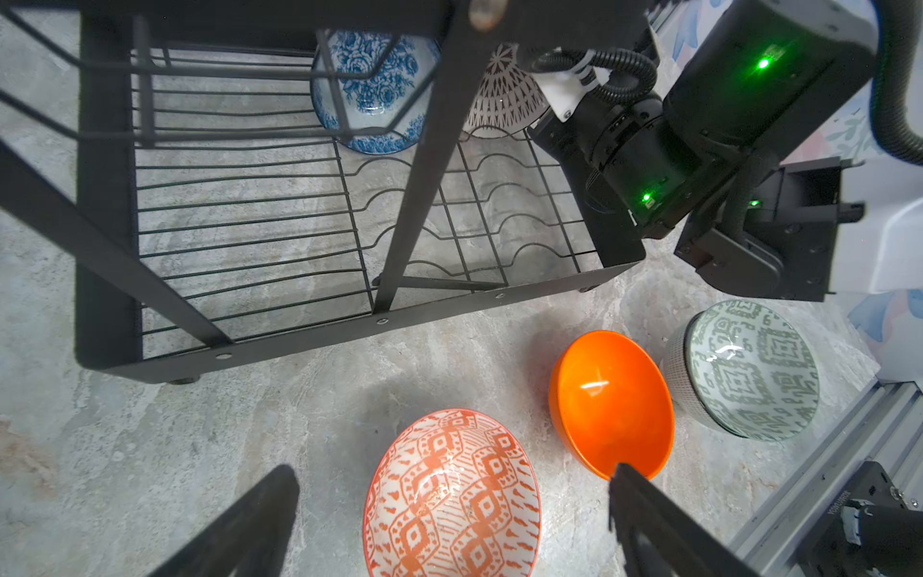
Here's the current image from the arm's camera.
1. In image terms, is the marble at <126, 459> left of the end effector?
yes
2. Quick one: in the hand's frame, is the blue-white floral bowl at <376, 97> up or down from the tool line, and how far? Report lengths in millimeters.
Move the gripper 107 mm up.
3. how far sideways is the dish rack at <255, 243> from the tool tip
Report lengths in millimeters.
About 164 mm to the left.
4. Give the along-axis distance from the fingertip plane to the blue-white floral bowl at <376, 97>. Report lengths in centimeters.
It's 30.2 cm.
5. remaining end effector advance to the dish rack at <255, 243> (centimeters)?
Roughly 20.2 cm.
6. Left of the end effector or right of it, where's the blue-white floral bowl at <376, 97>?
Left, as far as I can tell.
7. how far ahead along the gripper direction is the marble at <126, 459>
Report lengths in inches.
That'd be 3.3 in.
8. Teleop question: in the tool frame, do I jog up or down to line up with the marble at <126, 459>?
Move the gripper down.
